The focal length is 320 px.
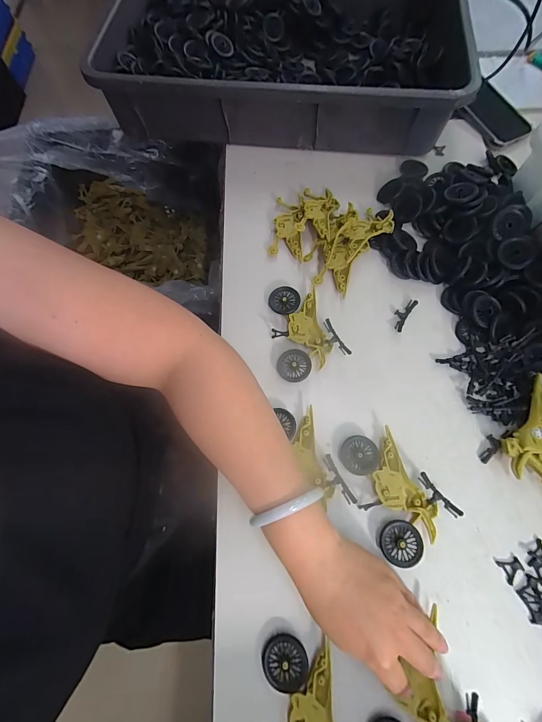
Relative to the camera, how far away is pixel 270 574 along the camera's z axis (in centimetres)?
32.5

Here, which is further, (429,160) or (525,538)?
(429,160)

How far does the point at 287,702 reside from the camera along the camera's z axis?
29.4 centimetres

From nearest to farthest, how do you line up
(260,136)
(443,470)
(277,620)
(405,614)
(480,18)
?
(405,614), (277,620), (443,470), (260,136), (480,18)

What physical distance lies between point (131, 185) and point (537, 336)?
80.4cm

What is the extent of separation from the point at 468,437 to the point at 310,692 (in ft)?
0.894

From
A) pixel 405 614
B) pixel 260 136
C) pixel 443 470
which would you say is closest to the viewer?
pixel 405 614

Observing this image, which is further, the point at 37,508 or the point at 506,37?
the point at 506,37

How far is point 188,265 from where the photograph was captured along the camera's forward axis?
77.1 centimetres

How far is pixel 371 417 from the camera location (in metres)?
0.363

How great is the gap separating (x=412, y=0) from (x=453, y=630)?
85.4 centimetres

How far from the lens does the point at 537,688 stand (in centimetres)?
30.1

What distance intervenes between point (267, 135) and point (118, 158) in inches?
15.56

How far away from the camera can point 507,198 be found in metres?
0.369

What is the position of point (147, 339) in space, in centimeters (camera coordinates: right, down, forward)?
(-9.0, -1.8, 23.1)

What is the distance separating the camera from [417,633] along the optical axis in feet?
0.880

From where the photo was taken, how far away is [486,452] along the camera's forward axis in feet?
1.154

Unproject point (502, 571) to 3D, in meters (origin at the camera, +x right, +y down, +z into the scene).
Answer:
(0.217, 0.195, 0.325)

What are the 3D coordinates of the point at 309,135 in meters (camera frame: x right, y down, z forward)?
(0.054, -0.326, 0.438)

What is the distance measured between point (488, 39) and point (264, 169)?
0.542m

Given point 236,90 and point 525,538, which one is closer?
point 525,538

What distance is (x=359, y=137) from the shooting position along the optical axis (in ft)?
1.422

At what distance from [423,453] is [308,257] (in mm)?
262
